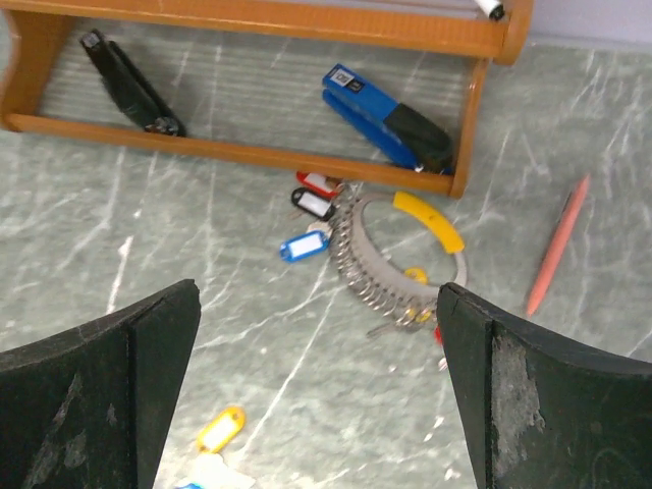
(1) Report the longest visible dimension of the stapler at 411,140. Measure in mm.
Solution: Approx. 149 millimetres.
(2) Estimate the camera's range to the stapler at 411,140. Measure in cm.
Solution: Approx. 34.5 centimetres.
